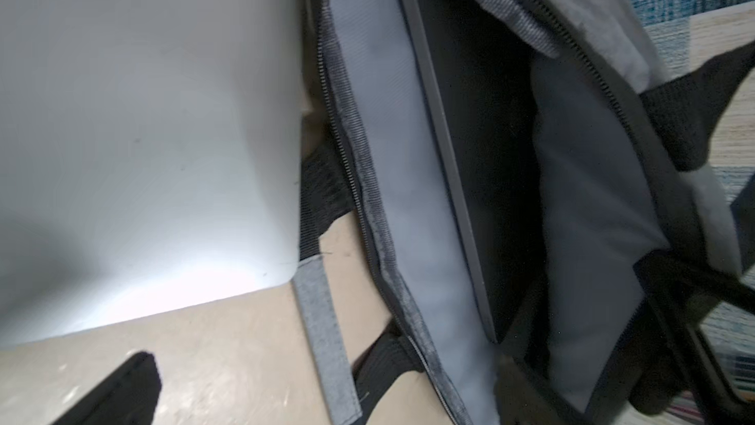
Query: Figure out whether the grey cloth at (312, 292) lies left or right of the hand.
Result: left
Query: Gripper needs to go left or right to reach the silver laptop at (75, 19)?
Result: left
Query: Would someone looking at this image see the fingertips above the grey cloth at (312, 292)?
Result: no
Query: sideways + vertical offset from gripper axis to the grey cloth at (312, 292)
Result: left: 12 mm, down: 46 mm
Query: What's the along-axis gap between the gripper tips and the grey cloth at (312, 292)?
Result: about 78 mm
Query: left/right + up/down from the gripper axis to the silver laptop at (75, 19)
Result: left: 83 mm, up: 81 mm
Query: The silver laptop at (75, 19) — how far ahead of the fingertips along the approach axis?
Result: about 58 mm
